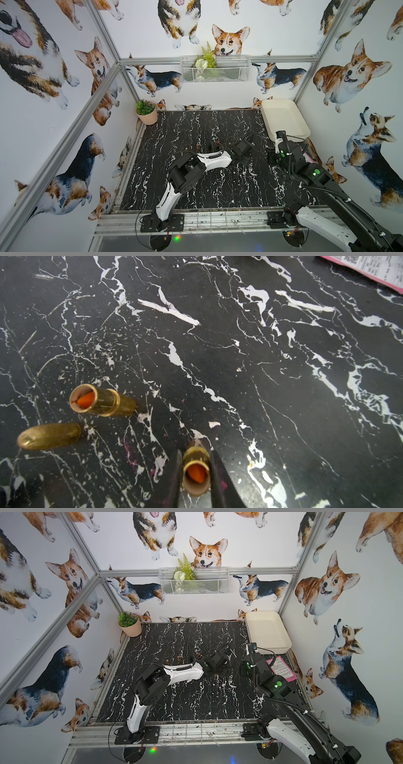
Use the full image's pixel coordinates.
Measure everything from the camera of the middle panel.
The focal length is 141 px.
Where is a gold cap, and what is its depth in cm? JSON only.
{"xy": [48, 435], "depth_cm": 10.7}
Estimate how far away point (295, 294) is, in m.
0.174
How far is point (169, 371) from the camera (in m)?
0.148
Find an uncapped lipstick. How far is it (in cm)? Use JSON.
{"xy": [196, 470], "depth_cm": 8.2}
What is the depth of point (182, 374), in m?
0.148
